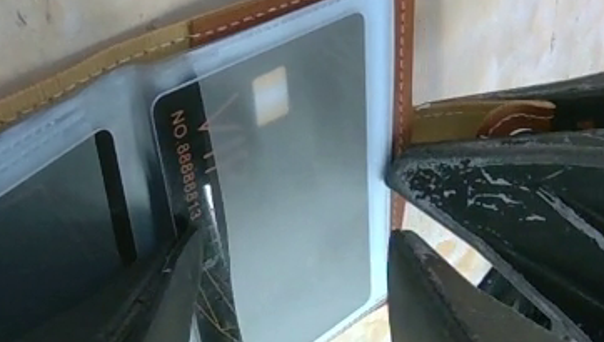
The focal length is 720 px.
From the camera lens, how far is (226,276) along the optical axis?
0.158 m

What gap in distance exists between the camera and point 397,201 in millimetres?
198

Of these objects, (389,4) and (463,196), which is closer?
(389,4)

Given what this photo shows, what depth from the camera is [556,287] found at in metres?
0.181

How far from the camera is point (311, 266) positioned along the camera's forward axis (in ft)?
0.586

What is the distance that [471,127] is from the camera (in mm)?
181

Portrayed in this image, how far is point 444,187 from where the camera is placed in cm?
18.3

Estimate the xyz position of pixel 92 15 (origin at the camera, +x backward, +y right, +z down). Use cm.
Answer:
(-12.2, -3.6, -2.7)

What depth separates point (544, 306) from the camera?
0.180 m

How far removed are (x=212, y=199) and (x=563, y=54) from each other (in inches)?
8.68

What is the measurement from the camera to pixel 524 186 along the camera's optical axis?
17.4cm

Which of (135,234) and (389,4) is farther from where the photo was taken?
(389,4)

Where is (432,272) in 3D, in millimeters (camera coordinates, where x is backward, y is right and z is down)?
(-116, 21, 16)

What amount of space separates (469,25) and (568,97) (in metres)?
0.068

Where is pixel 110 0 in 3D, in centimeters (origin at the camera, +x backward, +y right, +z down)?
(-12.4, -3.3, -3.0)

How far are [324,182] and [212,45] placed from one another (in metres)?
0.050

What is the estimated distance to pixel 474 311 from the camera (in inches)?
3.92

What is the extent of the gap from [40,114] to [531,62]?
8.80 inches

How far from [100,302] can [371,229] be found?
0.328ft

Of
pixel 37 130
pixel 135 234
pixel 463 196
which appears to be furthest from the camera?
pixel 463 196

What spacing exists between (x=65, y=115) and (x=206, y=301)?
0.187 ft

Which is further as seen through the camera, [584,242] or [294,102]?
[584,242]

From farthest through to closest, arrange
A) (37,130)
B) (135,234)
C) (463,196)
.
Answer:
(463,196) > (135,234) > (37,130)
